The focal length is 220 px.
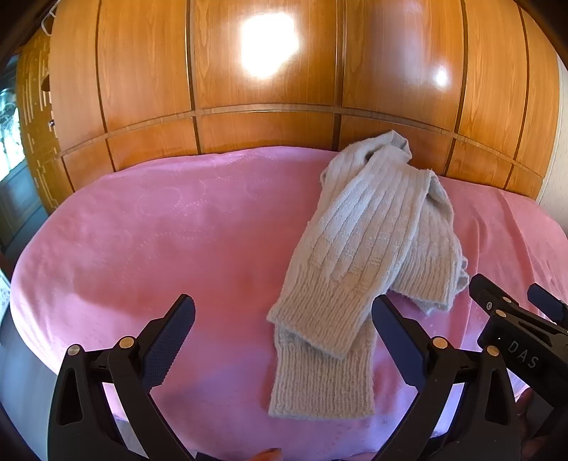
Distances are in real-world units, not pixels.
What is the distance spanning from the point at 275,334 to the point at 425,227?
223mm

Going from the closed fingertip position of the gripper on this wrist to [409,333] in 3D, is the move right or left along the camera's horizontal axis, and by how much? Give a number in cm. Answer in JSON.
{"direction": "right", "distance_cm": 4.9}

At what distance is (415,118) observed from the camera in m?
0.439

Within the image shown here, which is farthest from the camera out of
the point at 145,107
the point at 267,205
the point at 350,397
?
the point at 145,107

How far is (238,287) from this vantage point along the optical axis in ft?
0.718

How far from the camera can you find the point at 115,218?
319mm

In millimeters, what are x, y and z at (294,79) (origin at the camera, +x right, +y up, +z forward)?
(21, 360, 412)

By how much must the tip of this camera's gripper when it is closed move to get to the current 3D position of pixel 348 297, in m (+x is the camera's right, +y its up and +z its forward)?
(0.054, -0.018, 0.045)

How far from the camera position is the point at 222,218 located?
308 mm

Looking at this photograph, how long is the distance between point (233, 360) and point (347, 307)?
10.6 cm

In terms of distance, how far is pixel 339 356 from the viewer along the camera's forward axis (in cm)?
14.5

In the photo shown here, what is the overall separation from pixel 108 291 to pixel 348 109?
1.927 ft

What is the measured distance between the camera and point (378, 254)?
200 mm

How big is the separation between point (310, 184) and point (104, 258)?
14.49 inches

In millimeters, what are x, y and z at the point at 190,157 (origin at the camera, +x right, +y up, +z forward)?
(-244, 202, 505)

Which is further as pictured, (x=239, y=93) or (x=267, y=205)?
(x=239, y=93)

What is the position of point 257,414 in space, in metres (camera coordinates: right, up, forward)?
(-0.020, -0.136, 0.124)

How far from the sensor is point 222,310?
19.7 centimetres

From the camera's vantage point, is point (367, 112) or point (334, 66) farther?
point (367, 112)

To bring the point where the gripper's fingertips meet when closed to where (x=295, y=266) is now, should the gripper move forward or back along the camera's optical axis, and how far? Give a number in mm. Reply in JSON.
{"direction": "forward", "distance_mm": 67}

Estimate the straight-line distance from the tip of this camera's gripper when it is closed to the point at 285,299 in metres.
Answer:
0.054

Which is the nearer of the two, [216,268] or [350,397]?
[350,397]

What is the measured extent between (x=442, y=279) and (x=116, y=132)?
0.809 m

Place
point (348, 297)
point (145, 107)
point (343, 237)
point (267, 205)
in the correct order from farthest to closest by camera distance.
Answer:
point (145, 107), point (267, 205), point (343, 237), point (348, 297)

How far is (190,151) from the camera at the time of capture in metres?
0.525

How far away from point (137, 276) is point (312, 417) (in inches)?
9.54

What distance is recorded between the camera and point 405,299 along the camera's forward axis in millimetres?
195
